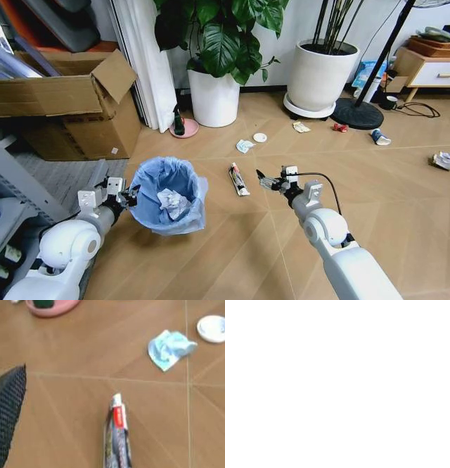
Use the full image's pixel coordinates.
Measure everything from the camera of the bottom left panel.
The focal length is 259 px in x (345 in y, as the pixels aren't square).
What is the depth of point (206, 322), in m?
0.740
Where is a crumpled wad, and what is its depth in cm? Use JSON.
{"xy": [170, 348], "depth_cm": 68.7}
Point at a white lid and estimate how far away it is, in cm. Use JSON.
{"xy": [213, 327], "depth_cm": 72.6}
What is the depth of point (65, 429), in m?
0.583
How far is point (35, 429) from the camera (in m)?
0.596
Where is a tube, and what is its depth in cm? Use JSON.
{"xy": [119, 467], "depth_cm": 46.5}
